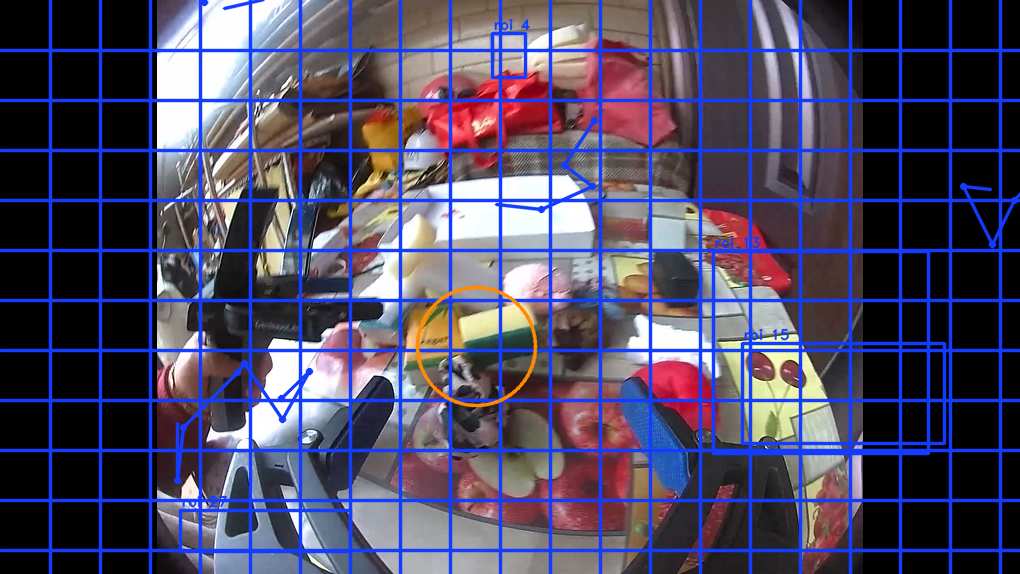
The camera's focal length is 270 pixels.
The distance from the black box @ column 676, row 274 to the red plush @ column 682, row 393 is 6.1 inches.
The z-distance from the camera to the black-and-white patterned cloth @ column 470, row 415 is 5.6 inches.
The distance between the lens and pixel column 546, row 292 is 8.6 inches.
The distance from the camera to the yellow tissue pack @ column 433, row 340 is 8.5 inches.
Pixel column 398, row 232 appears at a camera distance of 16.0 inches.
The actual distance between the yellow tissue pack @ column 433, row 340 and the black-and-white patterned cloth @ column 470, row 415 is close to 3.5 inches.
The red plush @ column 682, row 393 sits 5.2 inches from the camera.
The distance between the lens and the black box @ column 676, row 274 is 9.6 inches.
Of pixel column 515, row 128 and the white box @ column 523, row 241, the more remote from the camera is pixel column 515, row 128.
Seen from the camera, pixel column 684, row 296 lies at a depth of 9.7 inches.
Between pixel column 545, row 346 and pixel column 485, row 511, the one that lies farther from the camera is pixel column 545, row 346.
